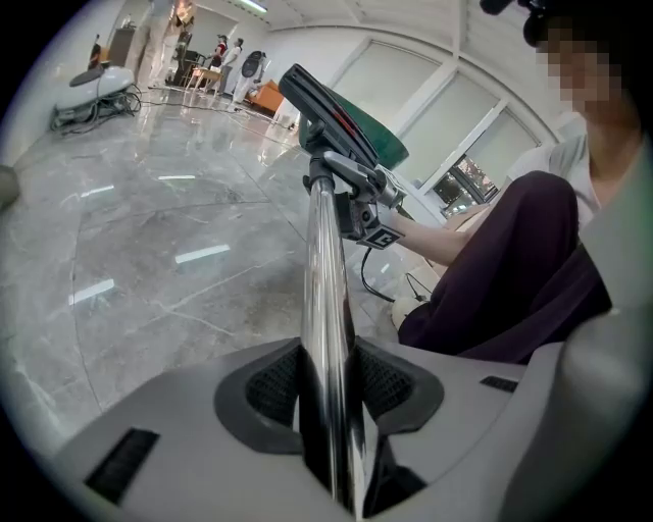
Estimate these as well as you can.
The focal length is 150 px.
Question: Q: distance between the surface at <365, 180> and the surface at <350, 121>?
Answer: 15.0 centimetres

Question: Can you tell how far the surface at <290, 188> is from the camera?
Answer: 49.5 centimetres

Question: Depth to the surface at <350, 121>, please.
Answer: 23.9 centimetres

